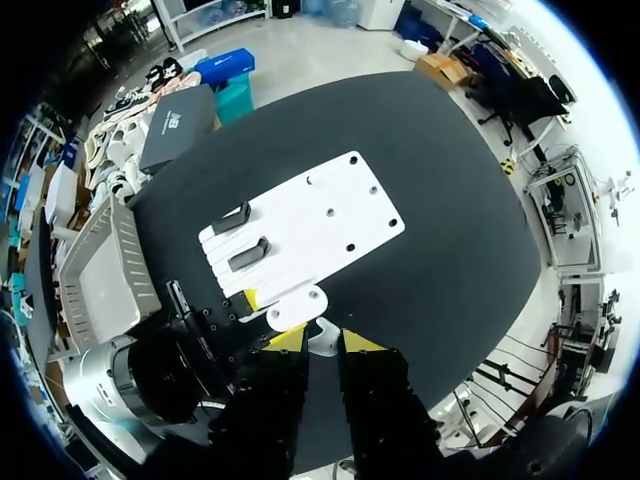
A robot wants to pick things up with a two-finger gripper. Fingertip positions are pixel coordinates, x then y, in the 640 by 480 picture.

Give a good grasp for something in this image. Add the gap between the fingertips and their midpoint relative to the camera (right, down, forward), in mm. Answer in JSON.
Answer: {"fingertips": [[246, 244], [259, 269]], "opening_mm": 42, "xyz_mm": [-104, 8, 293]}

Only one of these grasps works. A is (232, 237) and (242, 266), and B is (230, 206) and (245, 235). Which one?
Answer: B

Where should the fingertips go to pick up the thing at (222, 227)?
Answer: [[230, 210], [241, 233]]

